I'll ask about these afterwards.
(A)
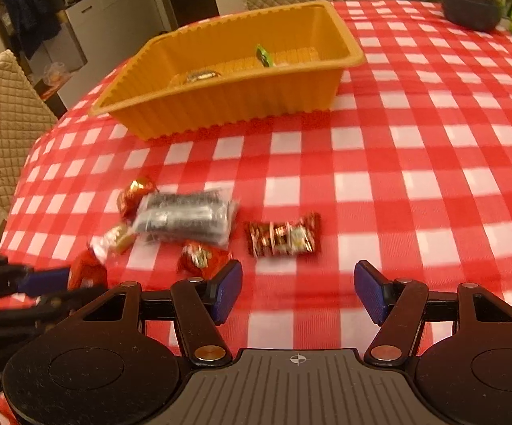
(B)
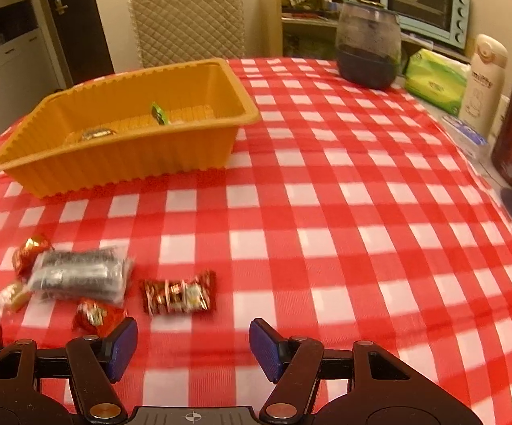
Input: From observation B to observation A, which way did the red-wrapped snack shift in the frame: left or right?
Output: right
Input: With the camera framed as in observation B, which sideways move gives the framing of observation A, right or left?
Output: left
